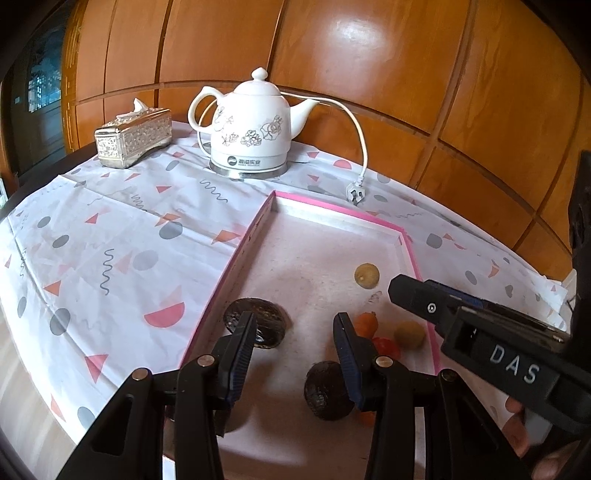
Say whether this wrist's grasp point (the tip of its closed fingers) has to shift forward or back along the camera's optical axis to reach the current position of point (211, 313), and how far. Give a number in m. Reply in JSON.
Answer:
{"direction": "forward", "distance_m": 0.027}

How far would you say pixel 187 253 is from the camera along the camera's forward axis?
22.4 centimetres

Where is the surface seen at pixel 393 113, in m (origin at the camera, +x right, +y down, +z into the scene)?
(0.208, -0.298, 0.368)

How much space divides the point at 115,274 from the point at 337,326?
0.220 meters

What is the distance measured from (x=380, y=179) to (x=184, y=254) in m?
0.395

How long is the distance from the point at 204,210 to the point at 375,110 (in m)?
0.392

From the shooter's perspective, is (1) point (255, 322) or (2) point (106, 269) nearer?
(1) point (255, 322)

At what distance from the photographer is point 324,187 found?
39.7 centimetres

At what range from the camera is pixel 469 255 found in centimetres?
32.5

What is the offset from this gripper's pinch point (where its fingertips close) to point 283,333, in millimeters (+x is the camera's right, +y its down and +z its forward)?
(-7, 23, 33)

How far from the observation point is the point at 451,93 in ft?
0.935

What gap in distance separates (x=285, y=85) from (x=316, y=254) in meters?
0.407

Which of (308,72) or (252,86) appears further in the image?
(308,72)

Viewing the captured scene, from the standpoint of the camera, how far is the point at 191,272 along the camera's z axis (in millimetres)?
208

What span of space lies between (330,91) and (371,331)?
1.512 ft

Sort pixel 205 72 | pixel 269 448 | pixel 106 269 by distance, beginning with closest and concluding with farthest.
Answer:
pixel 269 448 < pixel 106 269 < pixel 205 72

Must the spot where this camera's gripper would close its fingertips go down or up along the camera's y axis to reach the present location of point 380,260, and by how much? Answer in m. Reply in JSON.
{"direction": "up", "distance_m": 0.030}

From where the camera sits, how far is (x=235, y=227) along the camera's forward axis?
26.9 cm

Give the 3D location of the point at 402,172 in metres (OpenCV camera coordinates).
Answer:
(0.246, -0.191, 0.442)

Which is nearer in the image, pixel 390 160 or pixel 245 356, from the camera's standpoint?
pixel 245 356

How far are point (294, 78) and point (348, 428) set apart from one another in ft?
1.887

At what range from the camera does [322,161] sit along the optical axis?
0.442 metres

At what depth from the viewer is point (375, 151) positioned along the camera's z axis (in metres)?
0.435

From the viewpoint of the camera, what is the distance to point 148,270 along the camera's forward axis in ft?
0.648

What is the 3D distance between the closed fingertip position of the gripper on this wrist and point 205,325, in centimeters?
6.6

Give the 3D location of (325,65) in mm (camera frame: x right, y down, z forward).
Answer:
(67, -398, 344)

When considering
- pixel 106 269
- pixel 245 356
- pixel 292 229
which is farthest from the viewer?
pixel 292 229
